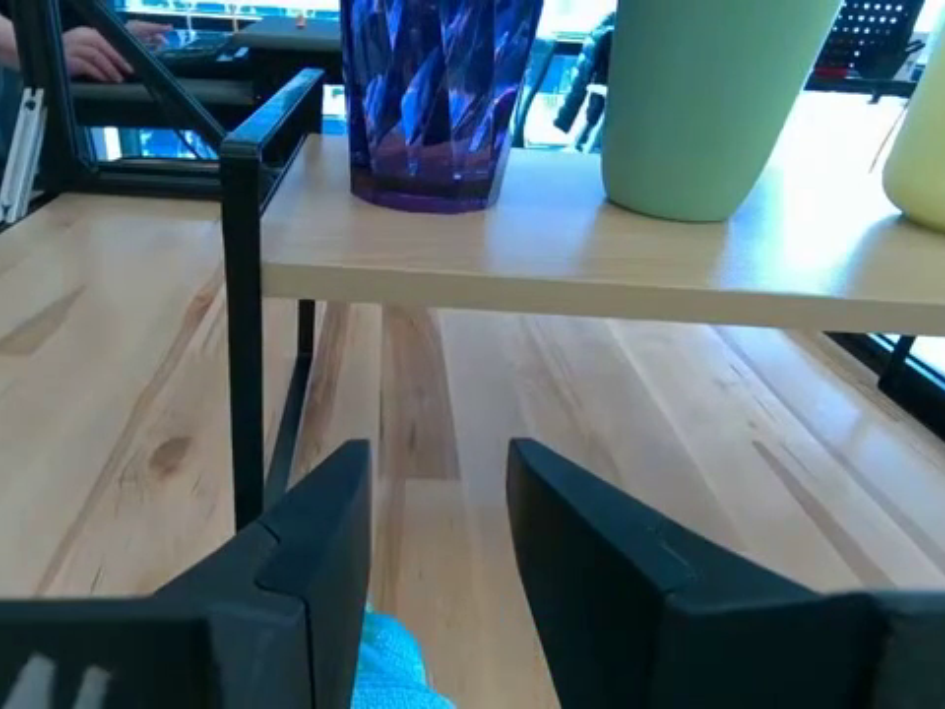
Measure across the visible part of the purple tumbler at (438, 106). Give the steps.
True span ≈ 6.1 cm
Edge pixels: (349, 106), (512, 106)
Span in the image = 512 - 349 = 163 px
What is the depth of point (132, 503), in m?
0.306
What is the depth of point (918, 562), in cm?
30.3
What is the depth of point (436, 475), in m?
0.338
